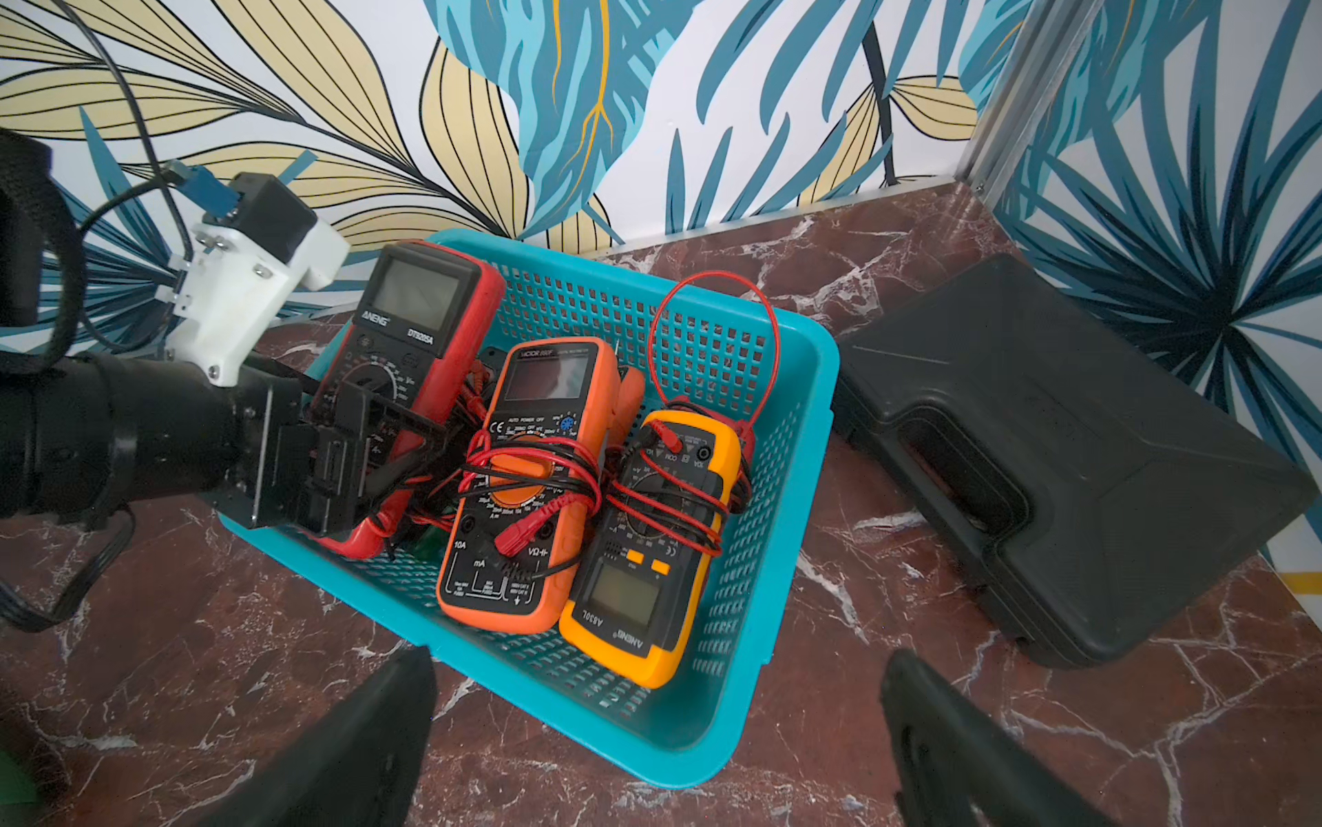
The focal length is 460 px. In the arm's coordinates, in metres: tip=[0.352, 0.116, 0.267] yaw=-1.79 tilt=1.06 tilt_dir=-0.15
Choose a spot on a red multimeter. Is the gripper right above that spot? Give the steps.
Red multimeter: pixel (412, 343)
Spot straight below the gripper: (689, 713)
Offset right in the image: about -0.167 m
Offset up in the image: about 0.184 m
Image right, in the arm's axes = (cos(yaw), sin(yaw)) = (cos(-1.79), sin(-1.79)) = (-0.217, -0.976)
Image up, in the arm's axes = (-sin(yaw), cos(yaw)) = (0.976, -0.217)
Move = offset right * image right + offset up * image up = -0.167 * (-0.217, -0.976) + 0.184 * (0.976, -0.217) = (0.216, 0.123) m
New position = tip + move = (0.352, 0.116) + (0.216, 0.123) = (0.568, 0.239) m
Distance to move = sqrt(0.216^2 + 0.123^2) = 0.249 m
Lined up (within 0.02 m)? 0.249 >= 0.02, so no
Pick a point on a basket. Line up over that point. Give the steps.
Basket: pixel (823, 359)
Spot straight below the gripper: (689, 713)
Offset right in the image: about 0.095 m
Offset up in the image: about 0.181 m
Image right, in the arm's axes = (cos(yaw), sin(yaw)) = (cos(-1.79), sin(-1.79)) = (-0.217, -0.976)
Image up, in the arm's axes = (-sin(yaw), cos(yaw)) = (0.976, -0.217)
Move = offset right * image right + offset up * image up = 0.095 * (-0.217, -0.976) + 0.181 * (0.976, -0.217) = (0.156, -0.132) m
New position = tip + move = (0.352, 0.116) + (0.156, -0.132) = (0.508, -0.016) m
Distance to move = sqrt(0.156^2 + (-0.132)^2) = 0.204 m
Lined up before moving (within 0.02 m)? 0.204 >= 0.02, so no
